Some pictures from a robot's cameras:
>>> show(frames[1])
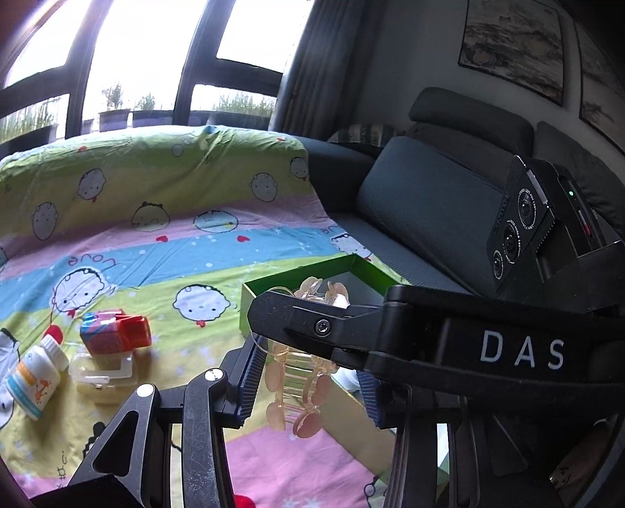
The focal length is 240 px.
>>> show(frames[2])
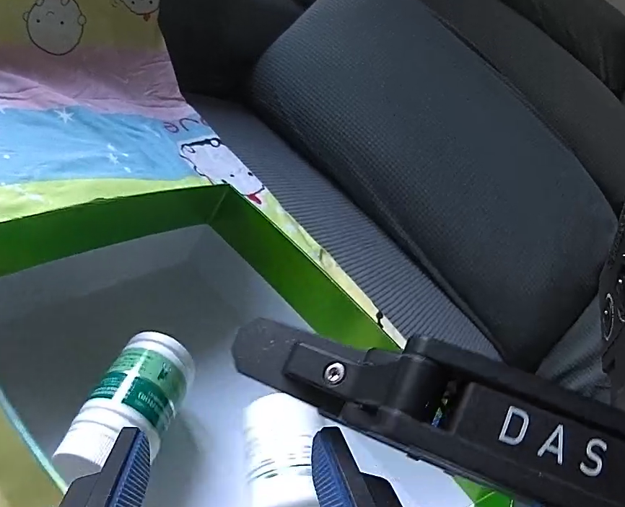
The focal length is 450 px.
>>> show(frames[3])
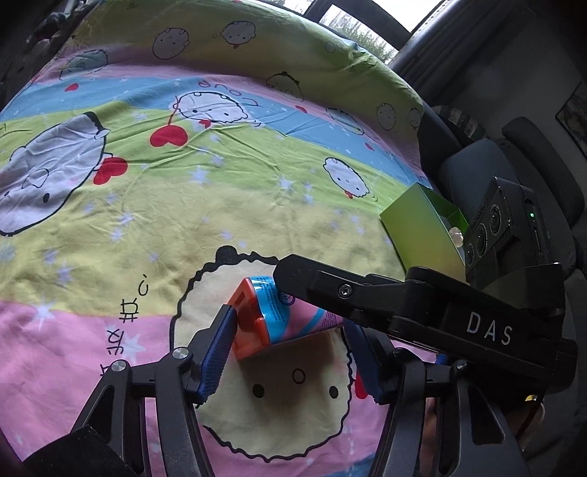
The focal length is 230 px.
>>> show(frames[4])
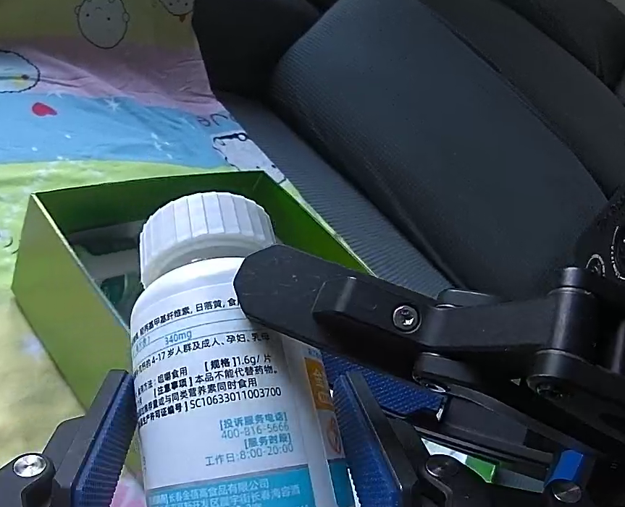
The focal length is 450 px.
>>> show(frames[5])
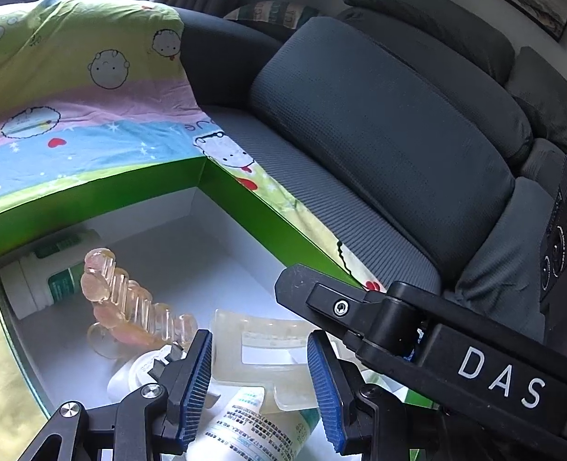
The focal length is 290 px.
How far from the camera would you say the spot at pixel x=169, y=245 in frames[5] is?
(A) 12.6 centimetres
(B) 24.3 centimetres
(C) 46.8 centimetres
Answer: (B) 24.3 centimetres
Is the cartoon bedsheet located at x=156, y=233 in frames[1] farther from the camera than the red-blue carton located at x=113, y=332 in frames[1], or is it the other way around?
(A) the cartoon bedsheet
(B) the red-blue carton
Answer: (A) the cartoon bedsheet
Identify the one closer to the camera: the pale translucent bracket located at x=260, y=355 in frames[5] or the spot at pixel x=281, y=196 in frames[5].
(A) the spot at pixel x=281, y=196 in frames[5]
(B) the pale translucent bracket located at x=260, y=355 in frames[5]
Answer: (B) the pale translucent bracket located at x=260, y=355 in frames[5]
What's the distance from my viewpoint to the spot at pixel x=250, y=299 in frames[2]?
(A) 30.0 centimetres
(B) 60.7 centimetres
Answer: (A) 30.0 centimetres
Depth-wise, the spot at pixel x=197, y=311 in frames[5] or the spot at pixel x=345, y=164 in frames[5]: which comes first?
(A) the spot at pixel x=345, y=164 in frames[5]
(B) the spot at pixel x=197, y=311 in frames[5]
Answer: (B) the spot at pixel x=197, y=311 in frames[5]
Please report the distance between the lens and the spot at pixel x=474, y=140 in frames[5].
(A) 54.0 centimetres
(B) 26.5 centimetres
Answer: (A) 54.0 centimetres
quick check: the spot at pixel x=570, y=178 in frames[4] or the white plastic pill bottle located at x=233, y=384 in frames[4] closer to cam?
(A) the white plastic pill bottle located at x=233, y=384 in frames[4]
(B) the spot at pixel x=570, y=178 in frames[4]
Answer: (A) the white plastic pill bottle located at x=233, y=384 in frames[4]
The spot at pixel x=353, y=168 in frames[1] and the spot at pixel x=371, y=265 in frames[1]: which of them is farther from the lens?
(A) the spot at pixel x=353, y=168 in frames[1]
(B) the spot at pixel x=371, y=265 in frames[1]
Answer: (A) the spot at pixel x=353, y=168 in frames[1]
